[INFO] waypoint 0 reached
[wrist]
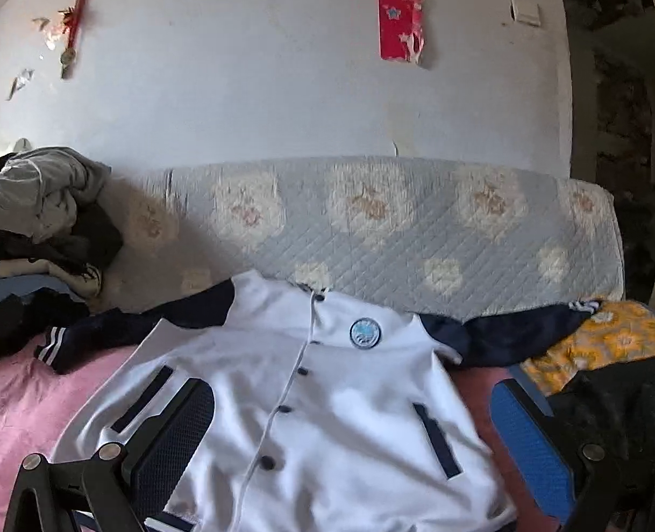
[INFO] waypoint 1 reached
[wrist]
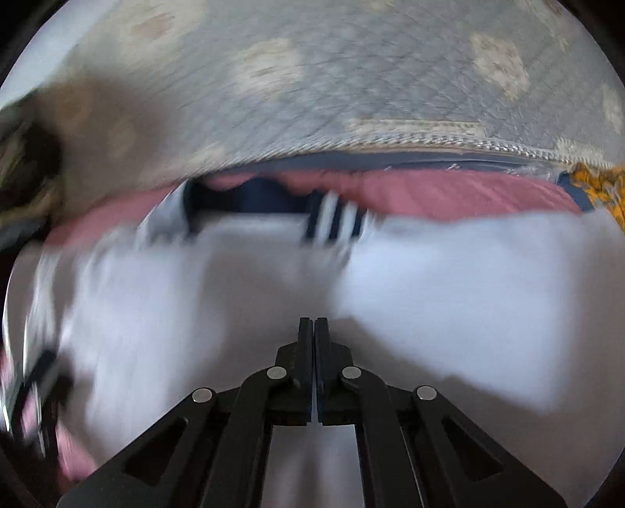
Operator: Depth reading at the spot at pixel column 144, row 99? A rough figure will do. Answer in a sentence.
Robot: The spot at pixel column 144, row 99 appears at a camera distance of 24 centimetres.
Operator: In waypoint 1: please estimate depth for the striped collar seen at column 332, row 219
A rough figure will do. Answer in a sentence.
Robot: The camera sees the striped collar seen at column 332, row 219 at a depth of 16 centimetres.
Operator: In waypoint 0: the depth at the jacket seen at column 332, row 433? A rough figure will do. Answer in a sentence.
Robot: Looking through the camera, the jacket seen at column 332, row 433 is about 36 centimetres away.
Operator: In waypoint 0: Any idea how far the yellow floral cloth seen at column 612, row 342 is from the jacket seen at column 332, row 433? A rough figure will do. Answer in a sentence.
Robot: Taking depth into account, the yellow floral cloth seen at column 612, row 342 and the jacket seen at column 332, row 433 are 53 centimetres apart.
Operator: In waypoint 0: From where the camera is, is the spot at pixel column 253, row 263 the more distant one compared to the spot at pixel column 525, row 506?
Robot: yes
